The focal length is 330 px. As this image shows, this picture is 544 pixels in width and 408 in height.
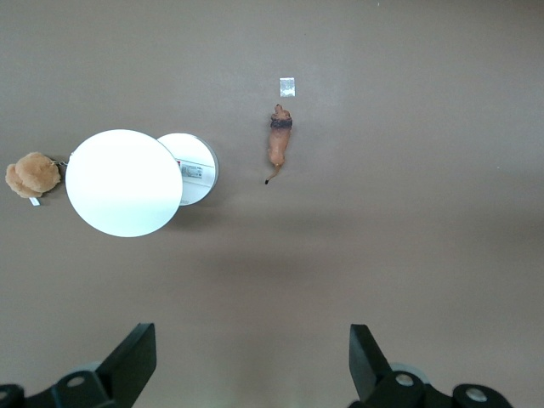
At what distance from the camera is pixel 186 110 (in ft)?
1.789

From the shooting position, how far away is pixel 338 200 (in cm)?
58.5

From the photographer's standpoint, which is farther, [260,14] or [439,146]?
[439,146]

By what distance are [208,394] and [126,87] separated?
59.4cm

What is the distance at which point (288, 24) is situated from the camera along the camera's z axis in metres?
0.524

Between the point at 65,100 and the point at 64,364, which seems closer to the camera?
the point at 65,100

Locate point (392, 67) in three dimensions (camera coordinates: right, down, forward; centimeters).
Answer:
(19.5, -23.3, 54.3)

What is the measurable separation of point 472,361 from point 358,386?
0.684 metres

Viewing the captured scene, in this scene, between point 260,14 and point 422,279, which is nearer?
point 260,14

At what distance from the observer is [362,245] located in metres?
0.603

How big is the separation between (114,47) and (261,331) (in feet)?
1.821

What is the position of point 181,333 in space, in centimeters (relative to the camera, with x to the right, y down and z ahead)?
(-17.8, 24.0, 62.6)

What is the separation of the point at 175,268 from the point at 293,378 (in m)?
0.322

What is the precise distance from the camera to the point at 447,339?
648mm

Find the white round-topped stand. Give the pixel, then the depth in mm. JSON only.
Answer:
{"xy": [123, 182], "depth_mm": 350}

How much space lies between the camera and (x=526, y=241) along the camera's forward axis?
0.613 m

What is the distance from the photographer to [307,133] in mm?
560

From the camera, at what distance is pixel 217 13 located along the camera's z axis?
51.7cm
